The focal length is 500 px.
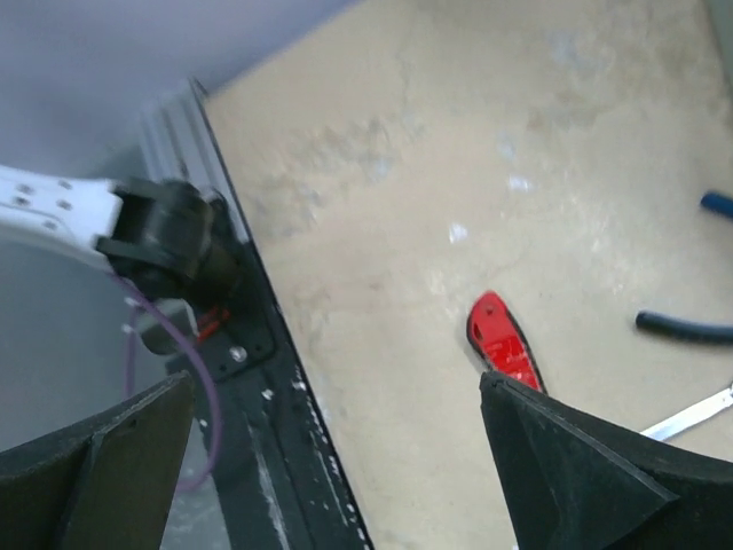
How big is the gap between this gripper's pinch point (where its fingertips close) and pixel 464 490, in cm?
27.5

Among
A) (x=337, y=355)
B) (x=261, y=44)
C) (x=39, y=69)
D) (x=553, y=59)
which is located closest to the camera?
(x=337, y=355)

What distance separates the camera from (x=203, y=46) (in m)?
0.587

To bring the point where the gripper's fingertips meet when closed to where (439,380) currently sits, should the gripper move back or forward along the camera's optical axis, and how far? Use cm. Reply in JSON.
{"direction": "forward", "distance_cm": 26.1}

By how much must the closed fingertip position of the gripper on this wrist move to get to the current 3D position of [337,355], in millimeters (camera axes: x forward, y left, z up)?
(295, 18, -44)

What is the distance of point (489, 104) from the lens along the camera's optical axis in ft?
1.609

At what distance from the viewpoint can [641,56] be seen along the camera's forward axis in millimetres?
460

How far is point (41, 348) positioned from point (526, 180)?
1.790 feet

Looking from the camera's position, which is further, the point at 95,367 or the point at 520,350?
the point at 95,367

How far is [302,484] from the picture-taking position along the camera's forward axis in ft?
1.331

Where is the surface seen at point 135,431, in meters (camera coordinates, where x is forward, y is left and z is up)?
(0.101, 0.049, -0.033)

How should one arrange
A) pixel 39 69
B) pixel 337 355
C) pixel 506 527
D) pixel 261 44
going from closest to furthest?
pixel 506 527, pixel 337 355, pixel 39 69, pixel 261 44

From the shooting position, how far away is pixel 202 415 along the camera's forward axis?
452mm

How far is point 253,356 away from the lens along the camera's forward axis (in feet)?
1.491

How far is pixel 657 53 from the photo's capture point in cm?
45.7

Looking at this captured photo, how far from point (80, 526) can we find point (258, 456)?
1.197ft

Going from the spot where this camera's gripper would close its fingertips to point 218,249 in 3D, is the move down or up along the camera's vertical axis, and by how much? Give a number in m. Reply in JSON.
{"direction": "up", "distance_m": 0.052}

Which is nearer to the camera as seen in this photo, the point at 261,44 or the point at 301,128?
the point at 301,128

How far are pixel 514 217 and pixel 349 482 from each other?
264 mm

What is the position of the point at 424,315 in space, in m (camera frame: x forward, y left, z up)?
(0.433, -0.050, -0.035)

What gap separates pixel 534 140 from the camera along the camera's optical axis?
46.1cm

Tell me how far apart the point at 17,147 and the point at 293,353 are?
1.493 ft

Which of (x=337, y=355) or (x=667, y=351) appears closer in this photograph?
(x=667, y=351)

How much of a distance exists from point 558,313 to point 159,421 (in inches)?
13.74

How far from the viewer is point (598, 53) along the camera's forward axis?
475 mm

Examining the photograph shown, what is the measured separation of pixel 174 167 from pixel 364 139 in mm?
234

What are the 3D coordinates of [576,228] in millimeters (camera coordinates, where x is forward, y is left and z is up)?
(421, -174, 38)
